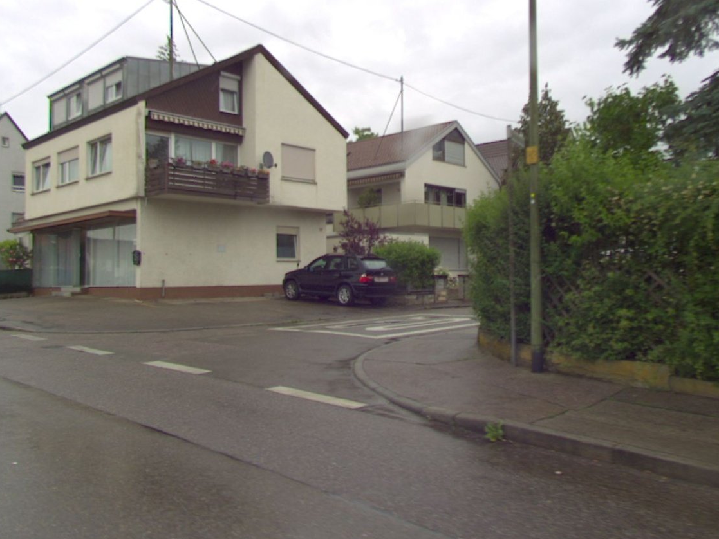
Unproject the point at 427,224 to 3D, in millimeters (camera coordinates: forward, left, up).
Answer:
(31544, -3317, 2153)

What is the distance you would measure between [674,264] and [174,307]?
57.1 ft

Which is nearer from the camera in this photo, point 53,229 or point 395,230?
point 53,229

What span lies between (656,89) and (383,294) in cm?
1345

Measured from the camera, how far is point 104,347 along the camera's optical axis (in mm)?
12438

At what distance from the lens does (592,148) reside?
857cm

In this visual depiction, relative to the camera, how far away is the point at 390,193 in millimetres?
34906

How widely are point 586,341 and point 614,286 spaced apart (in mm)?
723

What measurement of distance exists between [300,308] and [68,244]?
14.0 m

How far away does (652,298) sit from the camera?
6766 mm

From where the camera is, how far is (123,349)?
485 inches

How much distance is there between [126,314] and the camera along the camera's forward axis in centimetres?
1909

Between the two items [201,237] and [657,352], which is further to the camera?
[201,237]

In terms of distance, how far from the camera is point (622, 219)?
22.9 feet

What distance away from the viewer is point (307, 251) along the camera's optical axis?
27326mm

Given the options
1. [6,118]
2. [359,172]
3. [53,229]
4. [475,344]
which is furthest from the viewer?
[6,118]

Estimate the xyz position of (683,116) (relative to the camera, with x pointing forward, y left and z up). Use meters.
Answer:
(8.27, -4.23, 1.95)

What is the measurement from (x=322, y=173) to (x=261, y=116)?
3598mm

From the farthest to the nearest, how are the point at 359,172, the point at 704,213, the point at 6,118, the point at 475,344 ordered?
the point at 6,118
the point at 359,172
the point at 475,344
the point at 704,213

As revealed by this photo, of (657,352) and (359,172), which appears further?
(359,172)

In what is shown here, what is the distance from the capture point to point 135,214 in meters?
22.4

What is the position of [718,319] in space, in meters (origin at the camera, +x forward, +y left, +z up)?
(6.28, -3.51, -0.47)

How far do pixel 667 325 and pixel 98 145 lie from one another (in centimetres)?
2222
